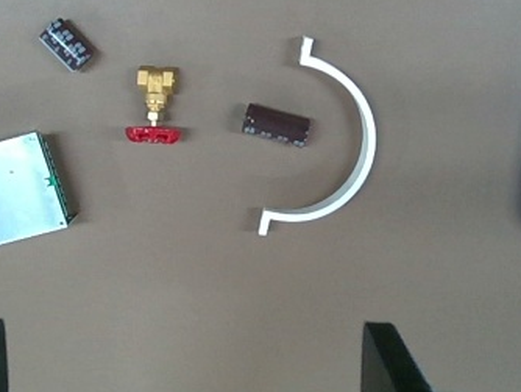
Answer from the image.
Would a move to the left bring the gripper in line with the white curved clamp at x=318, y=210? Reply YES or NO. NO.
What's the depth of the white curved clamp at x=318, y=210 in this frame (cm)? 59.4
